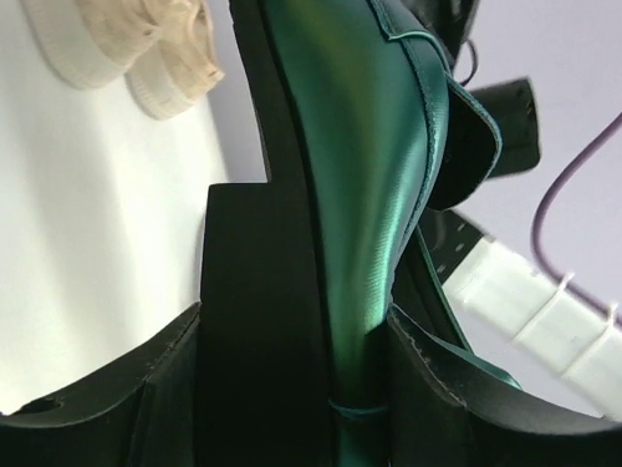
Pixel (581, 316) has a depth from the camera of 35.5 centimeters.
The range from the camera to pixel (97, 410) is 7.0 centimeters.
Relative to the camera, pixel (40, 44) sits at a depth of 40.8 centimeters.
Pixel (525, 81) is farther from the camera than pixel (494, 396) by 28.1 centimeters.
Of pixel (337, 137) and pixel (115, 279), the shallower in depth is pixel (337, 137).
